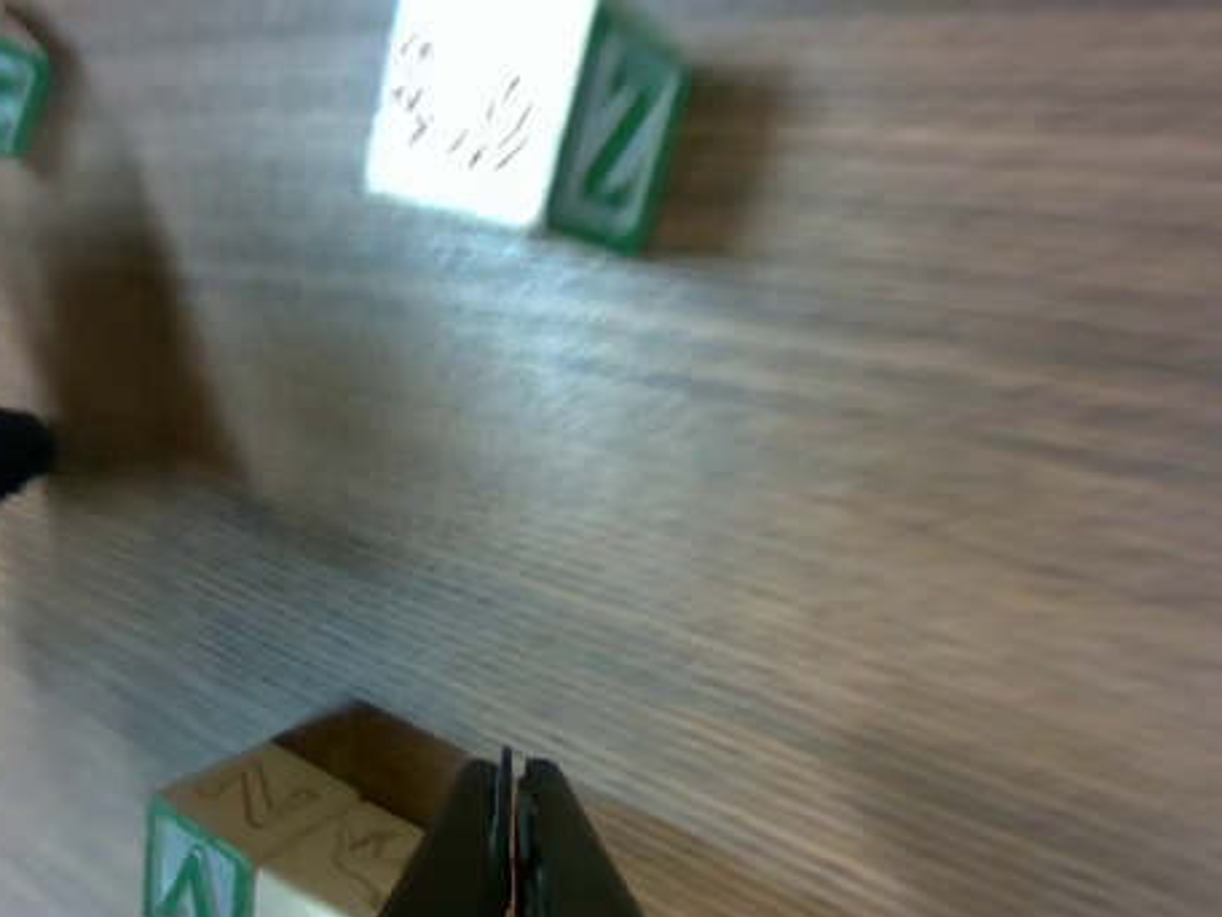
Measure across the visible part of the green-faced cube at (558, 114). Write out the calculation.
Actual size ≈ 4.2 cm
Endpoints: (388, 74), (672, 141)
Size in the image = √((672 - 388)² + (141 - 74)²) = 292 px
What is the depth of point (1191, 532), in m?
0.101
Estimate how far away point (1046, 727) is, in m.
0.111
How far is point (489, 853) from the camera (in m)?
0.070
